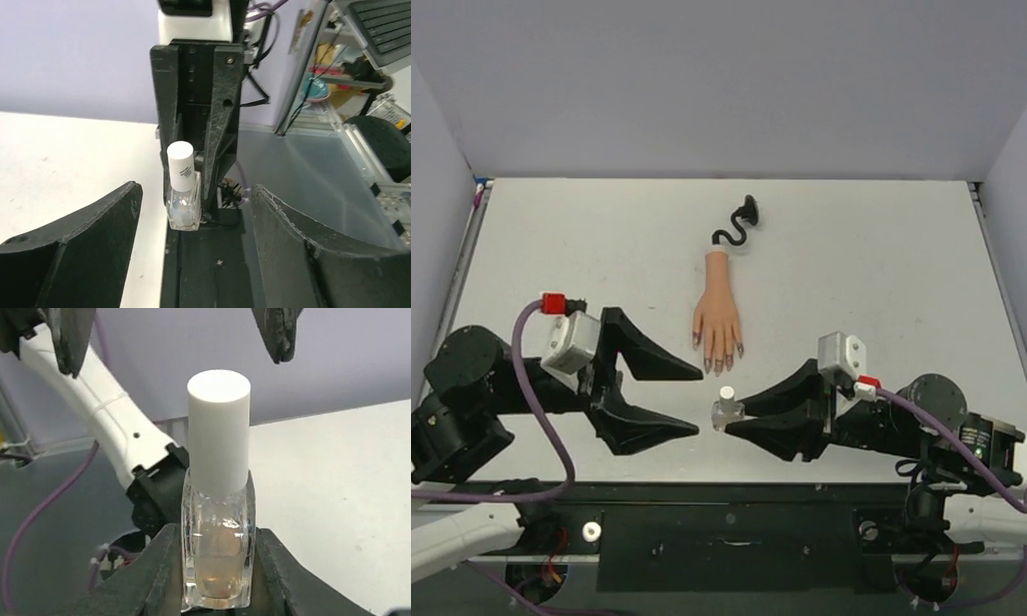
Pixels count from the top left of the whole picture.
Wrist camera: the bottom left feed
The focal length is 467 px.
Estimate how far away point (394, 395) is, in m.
0.844
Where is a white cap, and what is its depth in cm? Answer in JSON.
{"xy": [218, 427], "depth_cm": 10.9}
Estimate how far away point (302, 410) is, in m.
0.840
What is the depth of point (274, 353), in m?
0.141
